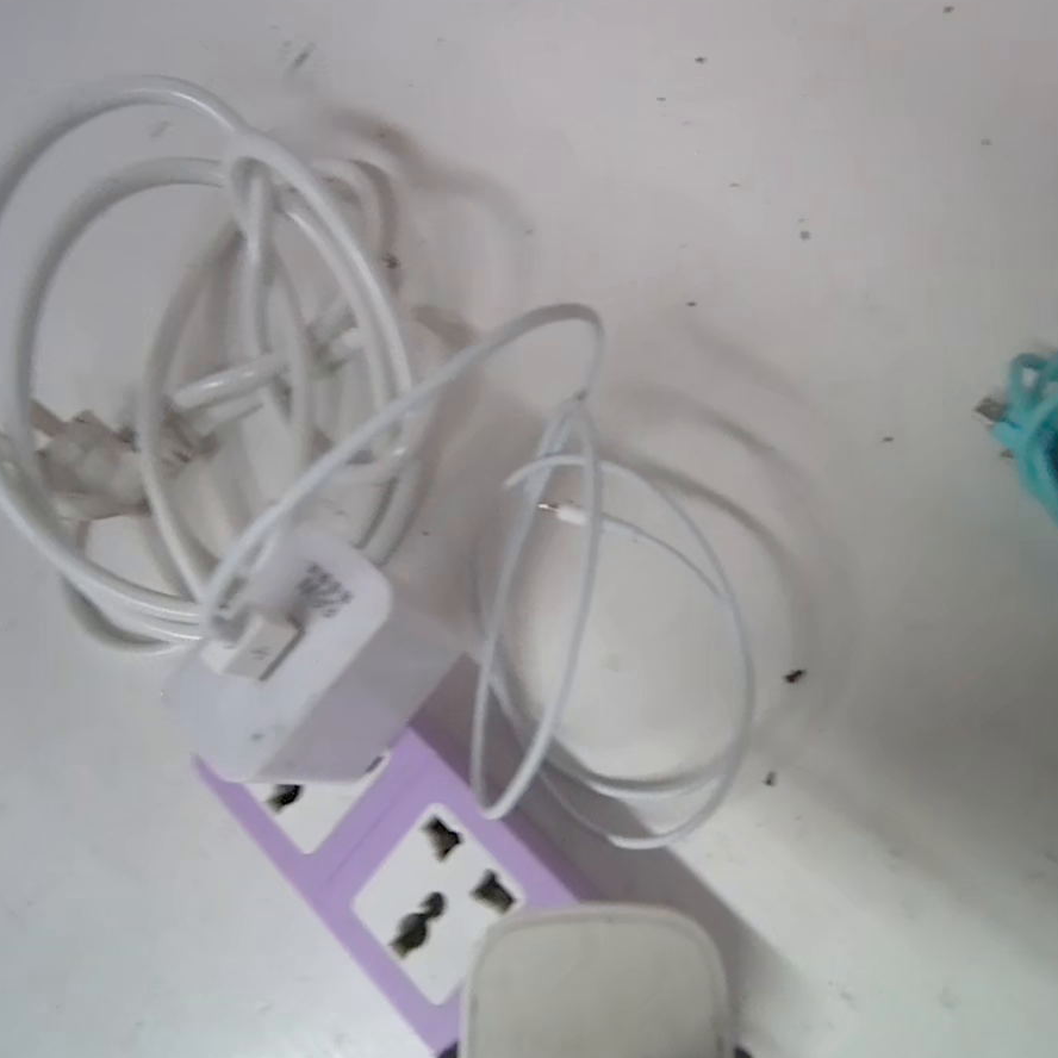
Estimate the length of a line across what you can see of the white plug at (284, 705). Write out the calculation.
Physical size ≈ 4.9 cm
Edges: (228, 780), (384, 575)
Size in pixels = √((384 − 228)² + (780 − 575)²) = 258 px
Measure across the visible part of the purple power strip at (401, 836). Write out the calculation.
Physical size ≈ 4.9 cm
Edges: (315, 910), (466, 782)
Size in pixels = √((466 − 315)² + (910 − 782)²) = 198 px
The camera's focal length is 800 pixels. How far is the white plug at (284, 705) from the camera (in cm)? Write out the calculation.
Distance from the camera = focal length × physical size ÷ size in pixels = 800 × 4.9 ÷ 258 = 15.2 cm
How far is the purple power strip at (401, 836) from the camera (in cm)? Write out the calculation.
Distance from the camera = focal length × physical size ÷ size in pixels = 800 × 4.9 ÷ 198 = 19.8 cm
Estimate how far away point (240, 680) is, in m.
0.17
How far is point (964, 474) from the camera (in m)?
0.23
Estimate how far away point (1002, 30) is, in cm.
26.0
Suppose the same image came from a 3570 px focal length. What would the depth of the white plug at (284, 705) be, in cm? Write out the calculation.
Distance from the camera = focal length × physical size ÷ size in pixels = 3570 × 4.9 ÷ 258 = 67.8 cm
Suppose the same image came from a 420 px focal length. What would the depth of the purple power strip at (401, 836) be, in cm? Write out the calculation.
Distance from the camera = focal length × physical size ÷ size in pixels = 420 × 4.9 ÷ 198 = 10.4 cm
